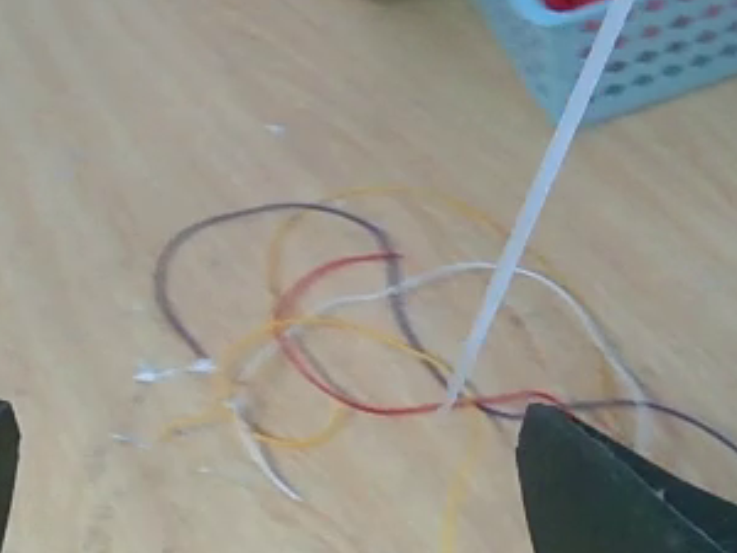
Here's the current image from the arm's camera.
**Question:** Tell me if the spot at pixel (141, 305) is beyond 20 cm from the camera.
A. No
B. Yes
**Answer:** B

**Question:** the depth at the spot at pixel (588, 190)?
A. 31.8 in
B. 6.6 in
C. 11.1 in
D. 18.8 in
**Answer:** D

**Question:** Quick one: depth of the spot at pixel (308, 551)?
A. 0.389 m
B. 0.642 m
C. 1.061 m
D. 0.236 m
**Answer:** A

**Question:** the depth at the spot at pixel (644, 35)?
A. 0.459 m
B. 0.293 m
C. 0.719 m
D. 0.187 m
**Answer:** A

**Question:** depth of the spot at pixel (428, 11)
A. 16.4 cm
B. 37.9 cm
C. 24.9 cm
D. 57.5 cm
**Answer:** D

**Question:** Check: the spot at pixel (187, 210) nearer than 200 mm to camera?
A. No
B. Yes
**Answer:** A

